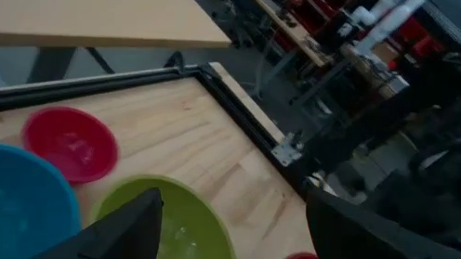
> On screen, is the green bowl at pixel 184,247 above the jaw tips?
no
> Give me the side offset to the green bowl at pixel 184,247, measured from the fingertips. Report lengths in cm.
5.1cm to the left
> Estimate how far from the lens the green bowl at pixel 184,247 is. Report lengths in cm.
41.7cm
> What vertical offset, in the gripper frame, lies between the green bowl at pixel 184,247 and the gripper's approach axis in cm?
21.1cm down
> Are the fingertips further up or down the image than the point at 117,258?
up
